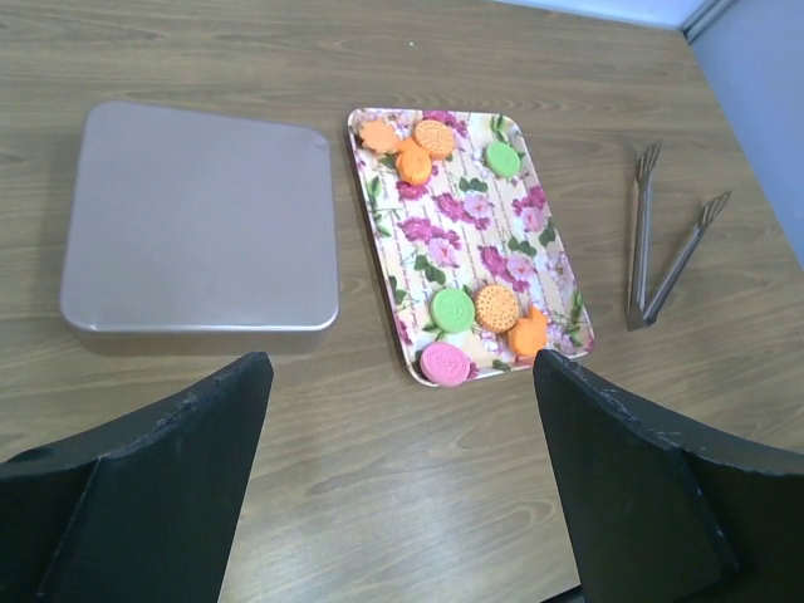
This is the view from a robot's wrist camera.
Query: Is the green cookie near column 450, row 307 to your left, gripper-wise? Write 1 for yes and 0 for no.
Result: 0
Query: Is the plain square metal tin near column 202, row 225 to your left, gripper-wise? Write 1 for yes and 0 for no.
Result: 1
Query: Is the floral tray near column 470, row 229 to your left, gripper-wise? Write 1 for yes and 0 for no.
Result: 0
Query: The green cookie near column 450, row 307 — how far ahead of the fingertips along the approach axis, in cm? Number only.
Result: 21.5
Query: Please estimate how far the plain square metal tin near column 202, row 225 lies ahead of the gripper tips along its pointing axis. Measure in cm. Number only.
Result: 18.8
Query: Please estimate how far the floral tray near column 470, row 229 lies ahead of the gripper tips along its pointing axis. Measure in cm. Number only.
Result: 30.9
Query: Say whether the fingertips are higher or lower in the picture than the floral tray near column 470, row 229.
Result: lower
